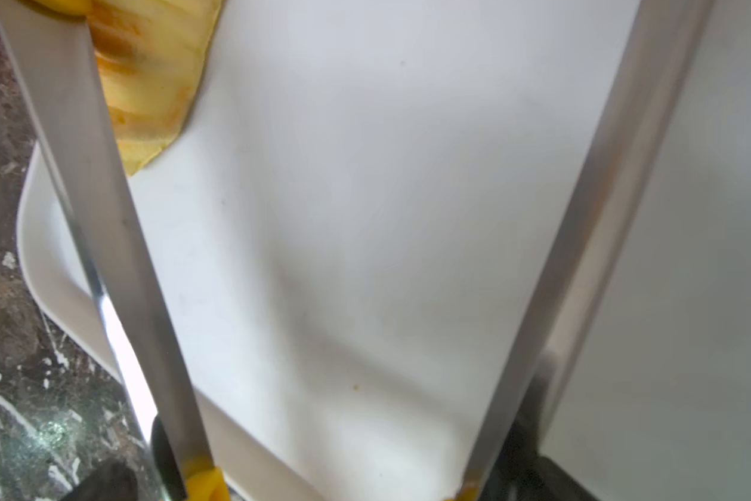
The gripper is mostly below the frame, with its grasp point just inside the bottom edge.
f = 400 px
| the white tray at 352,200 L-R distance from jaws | 0.3 inches right. |
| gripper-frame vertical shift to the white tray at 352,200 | 1.8 inches up. |
